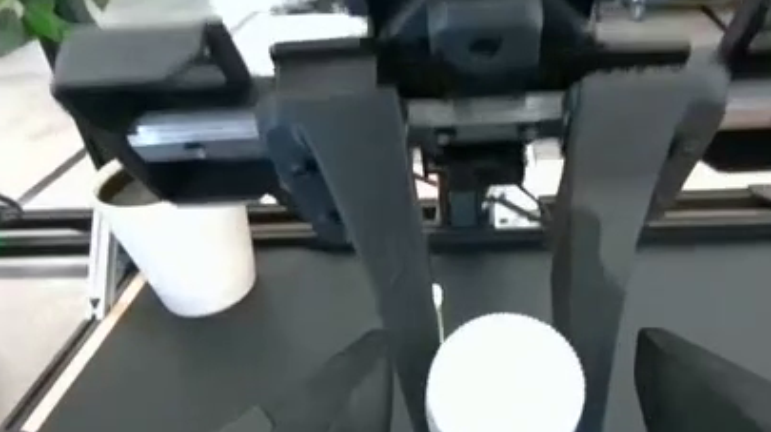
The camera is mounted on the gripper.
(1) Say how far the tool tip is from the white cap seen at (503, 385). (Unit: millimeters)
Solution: 6mm
